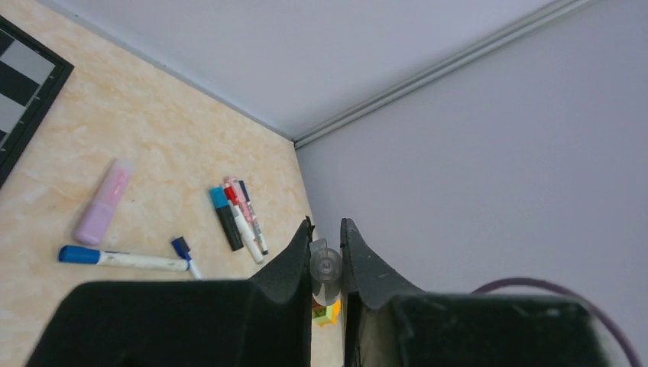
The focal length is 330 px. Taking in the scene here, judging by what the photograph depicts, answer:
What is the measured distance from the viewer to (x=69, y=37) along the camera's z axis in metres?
0.415

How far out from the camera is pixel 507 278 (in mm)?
672

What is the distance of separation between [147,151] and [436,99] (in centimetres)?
64.5

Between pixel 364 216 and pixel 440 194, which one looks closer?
pixel 440 194

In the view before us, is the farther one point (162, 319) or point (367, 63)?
point (367, 63)

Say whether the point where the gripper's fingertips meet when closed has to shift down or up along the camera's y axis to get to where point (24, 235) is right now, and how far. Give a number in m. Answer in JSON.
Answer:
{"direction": "down", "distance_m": 0.027}

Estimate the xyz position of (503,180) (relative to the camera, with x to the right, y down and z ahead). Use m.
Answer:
(0.375, -0.007, 0.708)

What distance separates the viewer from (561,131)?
0.677m

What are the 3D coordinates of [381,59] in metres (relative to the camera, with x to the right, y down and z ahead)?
(0.115, -0.273, 0.725)

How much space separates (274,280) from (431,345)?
55 mm

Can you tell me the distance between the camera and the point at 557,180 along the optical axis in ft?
2.182

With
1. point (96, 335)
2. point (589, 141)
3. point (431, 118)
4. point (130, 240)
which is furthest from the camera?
point (431, 118)

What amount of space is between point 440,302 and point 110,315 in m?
0.033

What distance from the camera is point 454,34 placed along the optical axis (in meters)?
0.724

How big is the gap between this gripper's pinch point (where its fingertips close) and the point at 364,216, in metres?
0.691

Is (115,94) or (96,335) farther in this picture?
(115,94)

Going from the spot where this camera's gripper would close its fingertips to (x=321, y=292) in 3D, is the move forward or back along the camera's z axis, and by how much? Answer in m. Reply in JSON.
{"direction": "back", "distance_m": 0.037}

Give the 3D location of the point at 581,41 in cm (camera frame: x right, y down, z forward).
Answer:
(53.4, -30.0, 69.0)

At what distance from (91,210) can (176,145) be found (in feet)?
0.611

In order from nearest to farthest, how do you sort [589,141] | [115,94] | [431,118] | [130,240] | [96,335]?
[96,335]
[130,240]
[115,94]
[589,141]
[431,118]

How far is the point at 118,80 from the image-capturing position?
45.6 centimetres

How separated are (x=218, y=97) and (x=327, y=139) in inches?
13.46

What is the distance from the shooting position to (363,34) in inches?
24.94

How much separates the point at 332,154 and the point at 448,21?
1.369ft

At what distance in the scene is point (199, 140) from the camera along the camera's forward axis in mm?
558

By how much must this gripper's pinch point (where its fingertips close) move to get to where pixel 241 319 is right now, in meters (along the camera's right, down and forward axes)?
(-0.010, -0.004, -0.113)

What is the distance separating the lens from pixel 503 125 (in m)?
0.728
